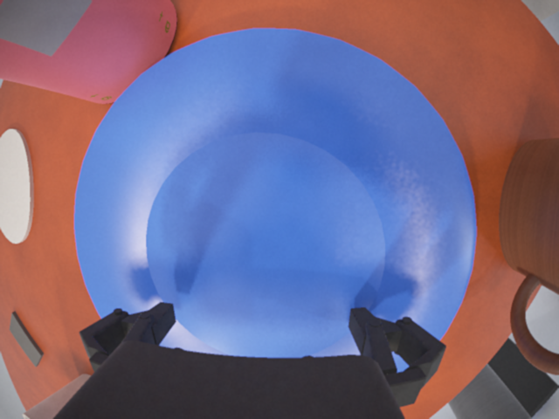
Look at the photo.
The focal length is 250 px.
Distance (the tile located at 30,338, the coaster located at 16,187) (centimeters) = 18.1
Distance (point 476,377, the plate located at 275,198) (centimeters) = 40.1
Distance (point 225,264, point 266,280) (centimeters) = 2.1
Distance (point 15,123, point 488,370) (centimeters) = 64.1
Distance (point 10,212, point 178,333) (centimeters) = 19.2
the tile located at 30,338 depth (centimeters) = 15.2
